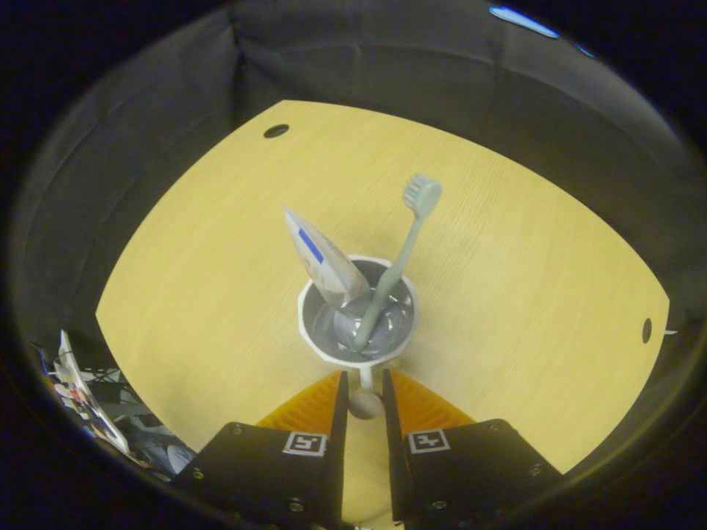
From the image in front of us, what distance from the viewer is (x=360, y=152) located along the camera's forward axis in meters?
0.381

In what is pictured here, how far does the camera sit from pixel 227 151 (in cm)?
43.9

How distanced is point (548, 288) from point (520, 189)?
7.95 inches

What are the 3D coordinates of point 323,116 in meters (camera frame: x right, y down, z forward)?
(-0.073, -0.387, 0.442)

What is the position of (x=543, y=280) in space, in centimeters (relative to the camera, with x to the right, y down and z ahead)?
(27.6, 2.3, 26.5)

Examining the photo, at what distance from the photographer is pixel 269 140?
0.427 meters

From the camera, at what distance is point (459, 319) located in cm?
26.6

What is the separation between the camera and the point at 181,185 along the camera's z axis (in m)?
0.425

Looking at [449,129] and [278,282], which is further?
[449,129]

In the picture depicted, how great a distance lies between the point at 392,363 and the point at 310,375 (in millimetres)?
103

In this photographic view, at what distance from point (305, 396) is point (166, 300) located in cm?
37.7

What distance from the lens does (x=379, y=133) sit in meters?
0.398

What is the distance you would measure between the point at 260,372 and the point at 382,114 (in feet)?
1.944

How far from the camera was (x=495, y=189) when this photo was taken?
1.073 feet

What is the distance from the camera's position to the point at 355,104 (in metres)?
0.451

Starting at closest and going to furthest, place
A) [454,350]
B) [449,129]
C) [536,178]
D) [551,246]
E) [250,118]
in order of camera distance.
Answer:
[454,350] < [551,246] < [536,178] < [449,129] < [250,118]

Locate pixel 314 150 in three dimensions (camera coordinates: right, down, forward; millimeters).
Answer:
(-76, -244, 395)

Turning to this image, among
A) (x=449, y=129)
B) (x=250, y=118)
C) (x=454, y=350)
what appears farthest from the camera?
(x=250, y=118)

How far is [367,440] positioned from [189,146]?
1.104 m

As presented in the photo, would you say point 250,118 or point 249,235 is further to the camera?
point 250,118

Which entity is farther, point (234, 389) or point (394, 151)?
point (394, 151)

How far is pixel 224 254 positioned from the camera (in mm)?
336

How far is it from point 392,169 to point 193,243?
374 mm
